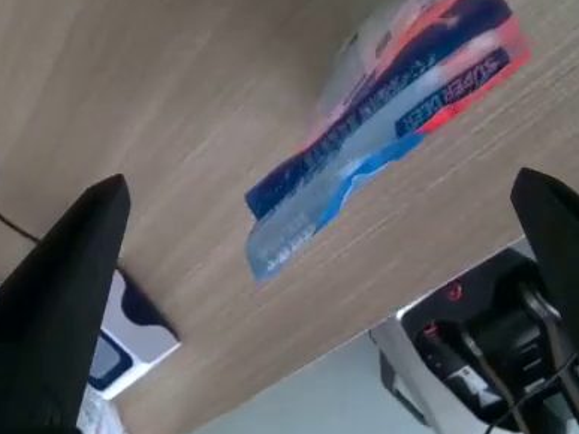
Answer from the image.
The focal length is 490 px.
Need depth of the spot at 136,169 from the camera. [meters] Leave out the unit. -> 0.450
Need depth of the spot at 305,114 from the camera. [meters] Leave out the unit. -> 0.364
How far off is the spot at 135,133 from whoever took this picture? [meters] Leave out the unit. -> 0.437
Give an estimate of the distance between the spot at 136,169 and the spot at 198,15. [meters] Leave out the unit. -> 0.153
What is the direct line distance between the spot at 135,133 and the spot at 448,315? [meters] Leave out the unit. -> 0.759
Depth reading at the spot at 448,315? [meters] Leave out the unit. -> 0.981
